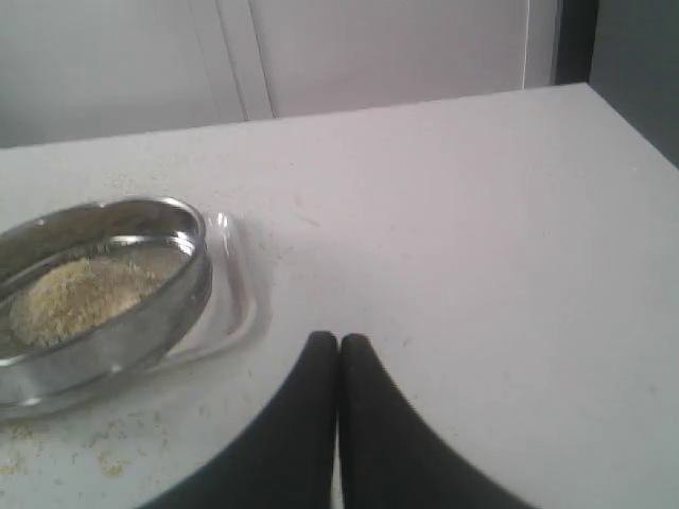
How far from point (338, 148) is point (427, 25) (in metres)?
0.494

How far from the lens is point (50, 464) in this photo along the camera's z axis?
31.8 cm

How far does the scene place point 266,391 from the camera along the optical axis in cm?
34.1

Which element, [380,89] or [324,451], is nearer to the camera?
[324,451]

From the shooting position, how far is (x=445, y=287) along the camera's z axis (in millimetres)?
398

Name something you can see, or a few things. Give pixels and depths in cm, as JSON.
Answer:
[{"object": "grains", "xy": [75, 298], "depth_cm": 40.4}, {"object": "sieve", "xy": [96, 302], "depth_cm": 40.3}]

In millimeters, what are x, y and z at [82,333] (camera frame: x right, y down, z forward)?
(-151, 59, 312)

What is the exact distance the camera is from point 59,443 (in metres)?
0.330

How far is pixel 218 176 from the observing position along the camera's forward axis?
601 millimetres

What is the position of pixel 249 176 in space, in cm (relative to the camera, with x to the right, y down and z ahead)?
(-9.9, -6.5, 59.0)

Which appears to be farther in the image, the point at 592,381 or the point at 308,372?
the point at 592,381

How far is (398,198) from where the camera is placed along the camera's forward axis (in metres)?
0.510

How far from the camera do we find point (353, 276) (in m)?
0.423

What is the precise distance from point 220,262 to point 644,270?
0.335 m

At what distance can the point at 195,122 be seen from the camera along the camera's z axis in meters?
1.071

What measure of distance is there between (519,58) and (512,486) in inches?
36.46

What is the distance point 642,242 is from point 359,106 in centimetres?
73.4
